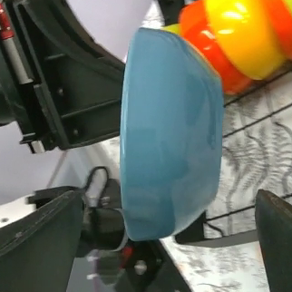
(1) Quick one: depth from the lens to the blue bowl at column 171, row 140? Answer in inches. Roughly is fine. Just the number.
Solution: 6
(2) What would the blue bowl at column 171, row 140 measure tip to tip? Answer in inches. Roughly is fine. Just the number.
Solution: 4
